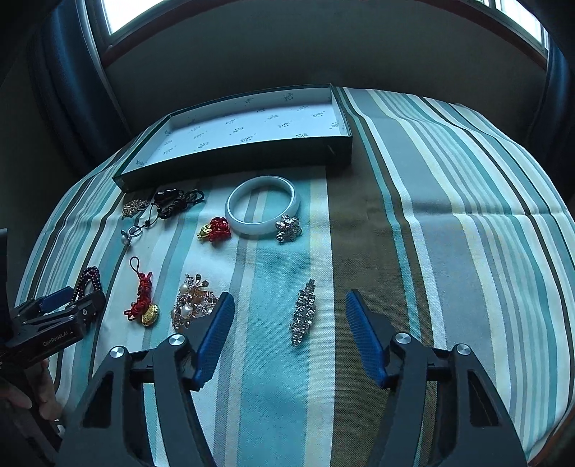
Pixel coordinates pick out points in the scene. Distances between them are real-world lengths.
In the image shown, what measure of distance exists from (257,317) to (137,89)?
1.03m

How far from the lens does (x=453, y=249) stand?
5.72 inches

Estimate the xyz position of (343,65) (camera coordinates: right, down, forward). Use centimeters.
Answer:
(17.9, -58.3, 54.3)

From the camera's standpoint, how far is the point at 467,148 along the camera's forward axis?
22.6cm

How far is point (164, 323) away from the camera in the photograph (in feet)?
0.48

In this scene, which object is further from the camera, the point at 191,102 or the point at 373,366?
the point at 191,102

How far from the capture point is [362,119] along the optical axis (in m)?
0.29

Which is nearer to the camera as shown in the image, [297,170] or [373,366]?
[373,366]

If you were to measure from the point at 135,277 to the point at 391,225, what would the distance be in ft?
0.78

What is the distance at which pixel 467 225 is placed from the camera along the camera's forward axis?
6.08 inches

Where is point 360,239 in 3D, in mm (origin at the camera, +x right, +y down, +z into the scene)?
(55, -1, 165)

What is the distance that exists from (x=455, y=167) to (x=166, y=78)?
94.5 cm

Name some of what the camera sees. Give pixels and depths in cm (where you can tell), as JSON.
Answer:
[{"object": "long silver rhinestone clip", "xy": [304, 311], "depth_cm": 13.4}, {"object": "pearl brooch", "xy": [192, 305], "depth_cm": 13.1}, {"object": "small silver flower", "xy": [288, 228], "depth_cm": 17.1}, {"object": "red knot charm", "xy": [144, 295], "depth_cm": 15.4}, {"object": "empty dark green tray", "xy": [230, 167], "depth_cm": 23.2}, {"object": "white bangle", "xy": [262, 208]}]

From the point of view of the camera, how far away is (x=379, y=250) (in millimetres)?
157

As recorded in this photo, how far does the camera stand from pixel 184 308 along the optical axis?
131 millimetres

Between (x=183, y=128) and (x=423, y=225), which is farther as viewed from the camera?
(x=183, y=128)

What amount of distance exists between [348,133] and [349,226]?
10.8 centimetres

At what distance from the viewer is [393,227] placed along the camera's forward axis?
16.6 centimetres
